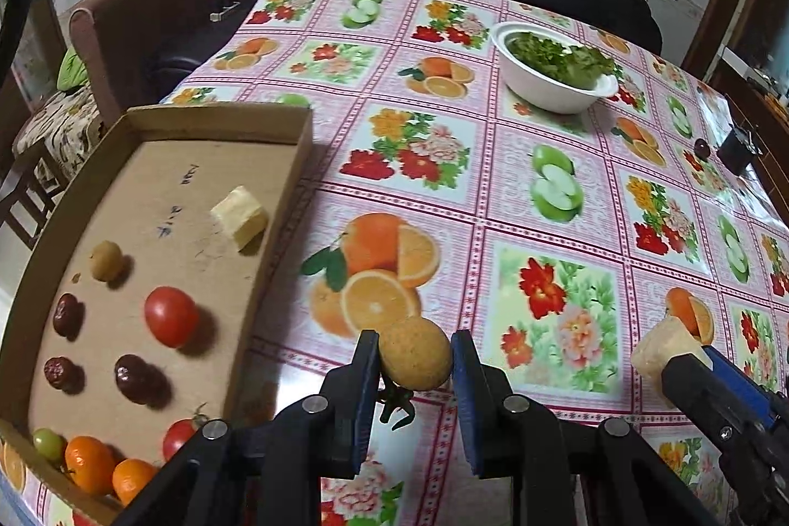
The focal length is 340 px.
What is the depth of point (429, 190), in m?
0.24
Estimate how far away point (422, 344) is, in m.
0.11
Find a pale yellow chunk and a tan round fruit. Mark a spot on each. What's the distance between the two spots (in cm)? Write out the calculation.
Pale yellow chunk: pixel (241, 216), depth ≈ 18.3 cm
Tan round fruit: pixel (414, 347), depth ≈ 10.8 cm
Offset in the image plane ≈ 11.7 cm
Depth offset = 18.3 − 10.8 = 7.5 cm
Distance = √(offset in the image plane² + depth offset²) = √(11.7² + 7.5²) = 13.9 cm
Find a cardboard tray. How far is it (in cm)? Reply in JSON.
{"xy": [165, 157], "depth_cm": 23.2}
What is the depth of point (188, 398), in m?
0.14
